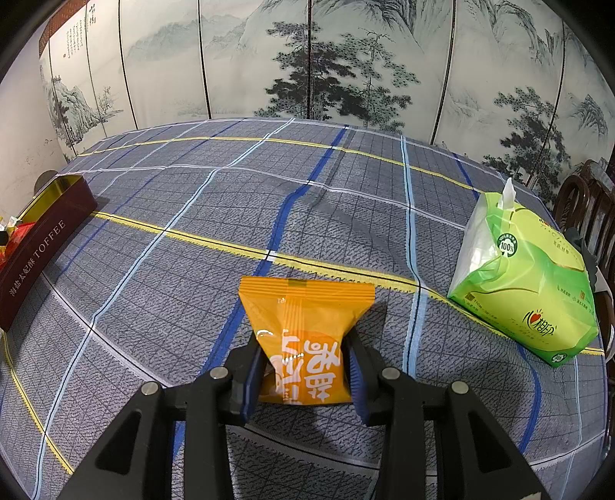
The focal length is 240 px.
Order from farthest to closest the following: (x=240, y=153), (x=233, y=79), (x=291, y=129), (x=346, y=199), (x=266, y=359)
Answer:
(x=233, y=79), (x=291, y=129), (x=240, y=153), (x=346, y=199), (x=266, y=359)

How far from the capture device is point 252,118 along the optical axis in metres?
0.41

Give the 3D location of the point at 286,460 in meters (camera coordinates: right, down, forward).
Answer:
(-0.008, 0.090, 0.082)

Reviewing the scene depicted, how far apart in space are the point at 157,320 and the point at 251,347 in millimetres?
82

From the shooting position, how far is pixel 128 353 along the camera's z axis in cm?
11.2

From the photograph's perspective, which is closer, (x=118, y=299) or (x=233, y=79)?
(x=118, y=299)

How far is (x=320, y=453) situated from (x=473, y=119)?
1.02m

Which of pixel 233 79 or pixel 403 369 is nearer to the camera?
pixel 403 369

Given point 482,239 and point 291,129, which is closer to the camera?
point 482,239

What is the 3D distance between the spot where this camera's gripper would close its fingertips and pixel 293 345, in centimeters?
4.0

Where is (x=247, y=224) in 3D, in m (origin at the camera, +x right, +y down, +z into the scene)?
(-0.044, -0.033, 0.183)

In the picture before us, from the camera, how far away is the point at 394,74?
569 mm

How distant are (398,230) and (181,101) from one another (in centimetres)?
118.6

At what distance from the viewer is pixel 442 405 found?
6.0cm

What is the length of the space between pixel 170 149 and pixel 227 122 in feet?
0.46

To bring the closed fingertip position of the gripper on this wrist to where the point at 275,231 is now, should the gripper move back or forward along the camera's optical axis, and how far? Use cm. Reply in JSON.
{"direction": "forward", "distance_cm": 4.9}

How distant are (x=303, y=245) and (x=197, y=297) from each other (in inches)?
3.22

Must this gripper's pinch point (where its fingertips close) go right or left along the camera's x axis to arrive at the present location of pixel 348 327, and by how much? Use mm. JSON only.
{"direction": "right", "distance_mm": 19}

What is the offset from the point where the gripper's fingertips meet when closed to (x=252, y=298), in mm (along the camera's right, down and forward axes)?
(-25, -21, -18)

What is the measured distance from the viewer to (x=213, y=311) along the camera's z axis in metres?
0.14

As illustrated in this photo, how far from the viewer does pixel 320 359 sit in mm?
88

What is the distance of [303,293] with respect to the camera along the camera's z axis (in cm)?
11.3

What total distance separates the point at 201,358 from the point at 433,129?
3.233 feet

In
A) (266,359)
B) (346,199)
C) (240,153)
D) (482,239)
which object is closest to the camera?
(266,359)

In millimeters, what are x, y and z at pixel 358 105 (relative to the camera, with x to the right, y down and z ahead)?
(202, -581, 697)

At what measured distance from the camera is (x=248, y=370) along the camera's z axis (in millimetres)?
77

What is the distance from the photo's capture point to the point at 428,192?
23.0 centimetres
